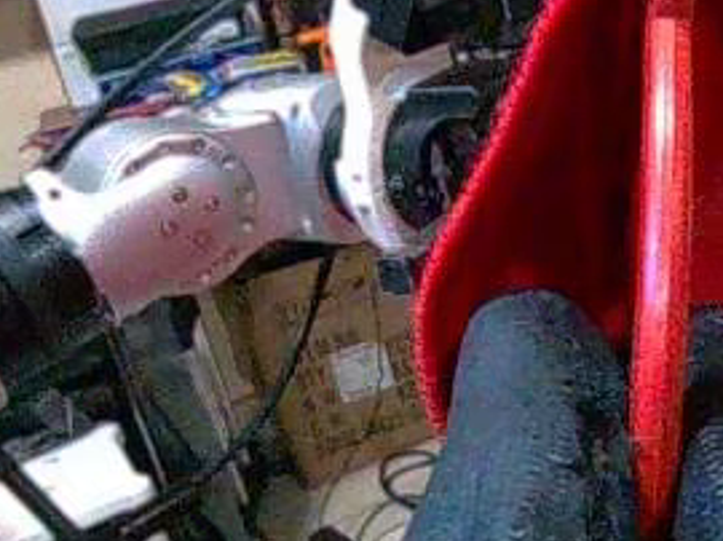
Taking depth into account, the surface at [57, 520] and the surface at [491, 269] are 101.1 cm apart.
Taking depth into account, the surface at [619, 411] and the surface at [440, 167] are 31.4 cm apart.
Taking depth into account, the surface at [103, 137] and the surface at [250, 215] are 5.8 cm apart.
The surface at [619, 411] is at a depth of 7.0 cm.
